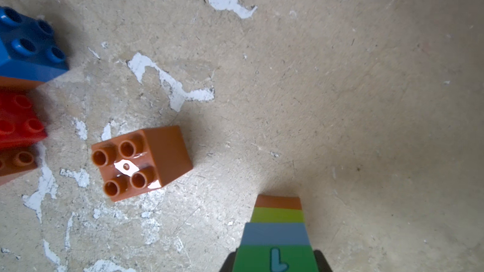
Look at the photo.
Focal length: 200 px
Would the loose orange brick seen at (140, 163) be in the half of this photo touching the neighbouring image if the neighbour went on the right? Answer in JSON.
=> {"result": "no"}
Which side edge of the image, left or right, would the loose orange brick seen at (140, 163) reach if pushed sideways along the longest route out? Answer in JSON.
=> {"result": "right"}
